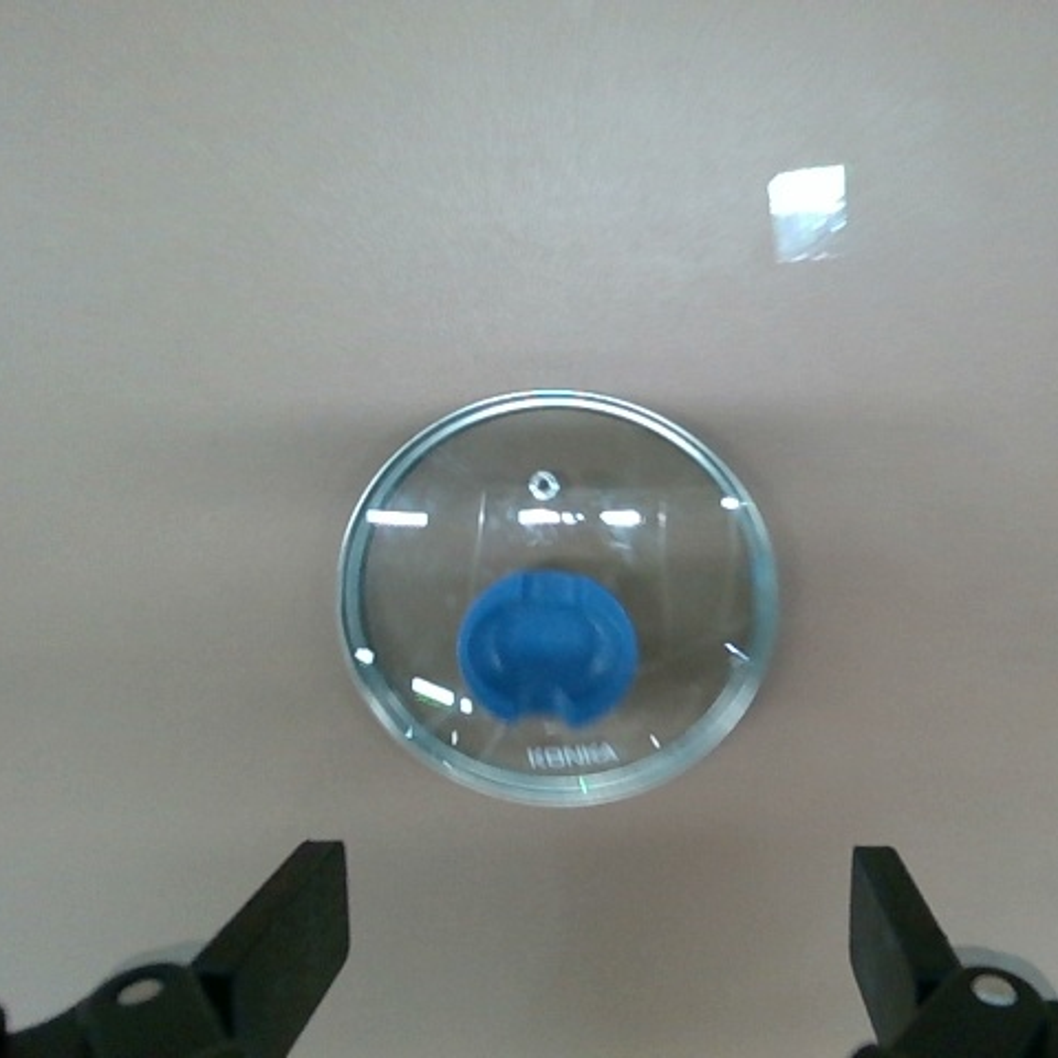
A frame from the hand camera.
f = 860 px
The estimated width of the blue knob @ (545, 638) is 6.1cm.
